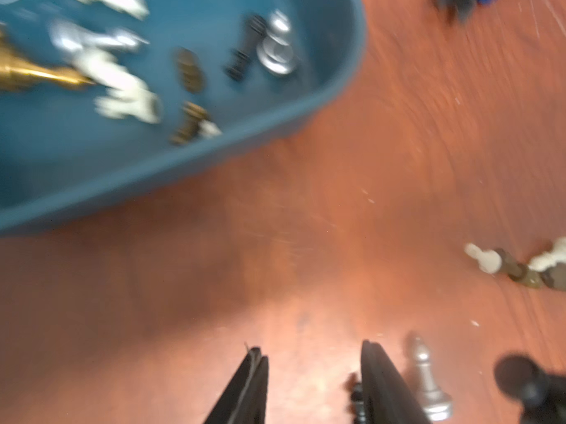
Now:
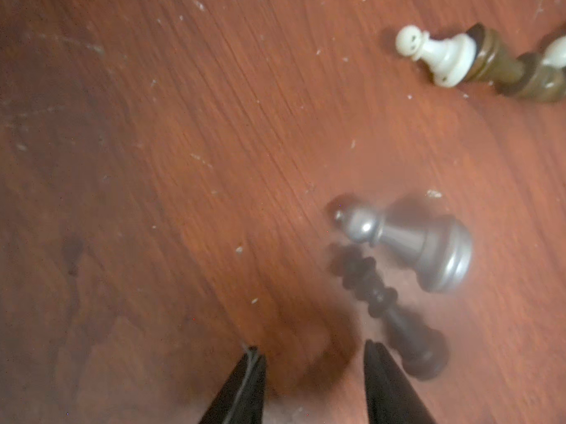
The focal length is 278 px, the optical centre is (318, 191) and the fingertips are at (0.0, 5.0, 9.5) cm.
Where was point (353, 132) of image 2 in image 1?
[439, 284]
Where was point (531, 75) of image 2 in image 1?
[525, 274]
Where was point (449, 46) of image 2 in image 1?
[488, 255]
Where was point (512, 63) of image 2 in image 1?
[515, 266]
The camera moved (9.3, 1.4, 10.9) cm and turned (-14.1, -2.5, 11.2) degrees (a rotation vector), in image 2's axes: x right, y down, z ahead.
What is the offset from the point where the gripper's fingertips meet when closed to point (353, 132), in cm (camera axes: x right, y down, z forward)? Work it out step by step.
In image 1: (439, 284)
Lens distortion: small
Without the rotation = (439, 284) rotated by (14.1, 2.5, -11.2) degrees = (458, 188)
Parallax in x = 458 - 353 = 105 px
Pixels from centre = 458 - 318 = 140 px
Depth = (focal length * move right - pixels from centre * move ahead) / parallax = (278 * 9.3 - 140 * 10.9) / 105 = (2585.4 - 1526) / 105 = 1059.4 / 105 = 10.1 cm
Right of the camera = (x - centre x) * depth / focal length = (353 - 318) * 10.1 / 278 = 1.3 cm
Down from the camera = (y - centre y) * depth / focal length = (132 - 191) * 10.1 / 278 = -2.1 cm
From the fingertips = (right, down, depth) - fingertips = (1.3, -2.1, 10.1) - (0.0, 5.0, 9.5) = (1.3, -7.1, 0.6) cm
Would closing now pinch that exact spot? no
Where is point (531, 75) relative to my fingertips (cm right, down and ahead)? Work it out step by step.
In image 1: (525, 274)
Lens distortion: small, but non-square pixels can throw off triangulation
Depth by eye: about 9.9 cm
Right of the camera: about 7.6 cm
Down from the camera: about -3.9 cm
From the fingertips = (right, down, depth) - fingertips = (7.6, -3.9, 9.9) - (0.0, 5.0, 9.5) = (7.6, -8.9, 0.4) cm
Would closing now pinch that exact spot? no
